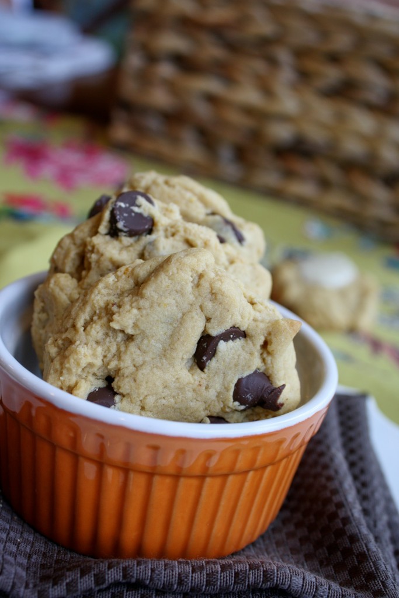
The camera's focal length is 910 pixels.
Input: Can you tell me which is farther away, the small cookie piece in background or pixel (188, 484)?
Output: the small cookie piece in background
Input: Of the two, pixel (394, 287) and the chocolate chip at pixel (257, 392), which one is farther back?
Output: pixel (394, 287)
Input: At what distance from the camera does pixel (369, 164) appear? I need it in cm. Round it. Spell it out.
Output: forty-five centimetres
